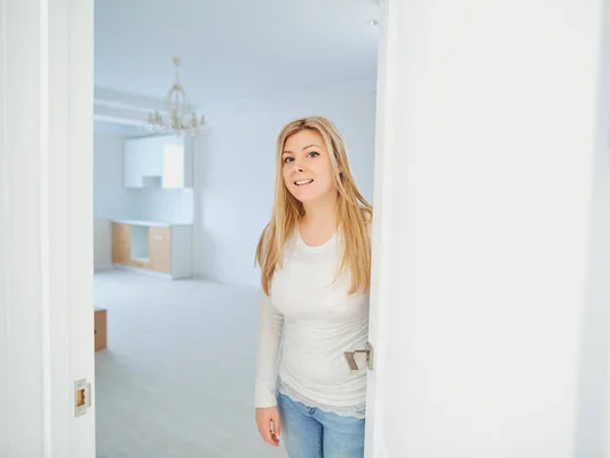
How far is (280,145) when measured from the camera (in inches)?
49.6

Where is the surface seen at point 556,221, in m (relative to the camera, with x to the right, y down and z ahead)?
(0.29, -0.01, 0.51)

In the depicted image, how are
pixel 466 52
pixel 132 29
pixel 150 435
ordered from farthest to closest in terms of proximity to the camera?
pixel 132 29
pixel 150 435
pixel 466 52

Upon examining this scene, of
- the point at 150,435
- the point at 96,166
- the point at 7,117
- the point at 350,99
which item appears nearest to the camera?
the point at 7,117

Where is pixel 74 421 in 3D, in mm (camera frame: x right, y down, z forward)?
(-445, 373, 855)

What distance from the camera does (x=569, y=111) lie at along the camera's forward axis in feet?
1.60

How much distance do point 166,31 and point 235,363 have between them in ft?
9.36

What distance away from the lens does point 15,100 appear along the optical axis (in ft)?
2.49

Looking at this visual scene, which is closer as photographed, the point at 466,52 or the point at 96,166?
the point at 466,52

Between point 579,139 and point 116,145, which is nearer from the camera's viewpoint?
point 579,139

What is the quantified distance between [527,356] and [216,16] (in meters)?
3.60

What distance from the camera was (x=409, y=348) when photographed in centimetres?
79

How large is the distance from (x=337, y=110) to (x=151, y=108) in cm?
291

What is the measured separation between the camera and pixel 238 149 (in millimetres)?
6586

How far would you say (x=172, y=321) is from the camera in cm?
467

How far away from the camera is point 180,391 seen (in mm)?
2968

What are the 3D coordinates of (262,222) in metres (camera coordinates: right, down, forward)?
(-0.60, -0.09, 6.29)

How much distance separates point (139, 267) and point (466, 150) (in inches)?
300

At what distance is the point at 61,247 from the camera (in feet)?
2.66

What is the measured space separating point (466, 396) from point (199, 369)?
3.02m

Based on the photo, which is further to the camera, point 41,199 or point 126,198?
point 126,198

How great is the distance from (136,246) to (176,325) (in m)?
3.73

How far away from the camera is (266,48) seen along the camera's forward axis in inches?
167
